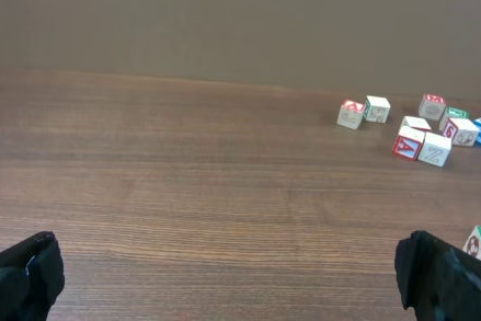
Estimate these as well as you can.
Q: How far away is the red-faced cube at (411, 136) from the hand's fingertips? Roughly is fine.
A: 0.42m
Q: Estimate how far the plain cube at (435, 151) sits to the left or right of the gripper tips. Roughly is fine.
A: 0.25m right
Q: From the tips of the fingers, how far forward along the approach axis is the plain cube at (435, 151)? Roughly is fine.
A: 0.31m
